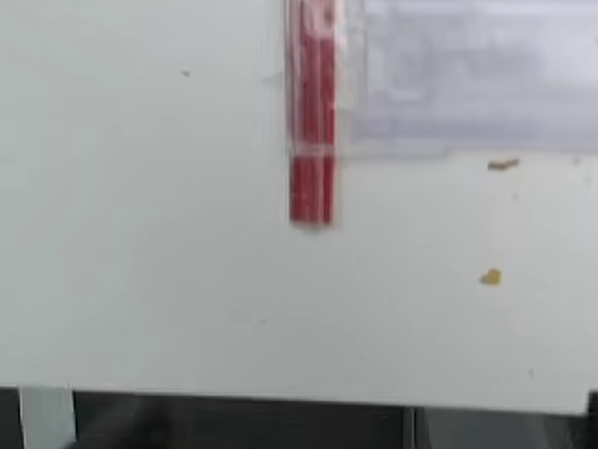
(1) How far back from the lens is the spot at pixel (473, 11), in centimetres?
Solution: ~19.9 centimetres.
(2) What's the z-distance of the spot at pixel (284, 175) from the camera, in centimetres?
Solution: ~21.5 centimetres.
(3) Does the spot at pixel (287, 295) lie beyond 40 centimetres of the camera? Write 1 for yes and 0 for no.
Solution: 0
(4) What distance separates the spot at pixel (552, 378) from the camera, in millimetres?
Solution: ~223 millimetres.
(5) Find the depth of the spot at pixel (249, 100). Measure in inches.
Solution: ~8.3 inches.
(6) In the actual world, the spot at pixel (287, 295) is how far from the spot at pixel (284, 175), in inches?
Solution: ~1.2 inches.
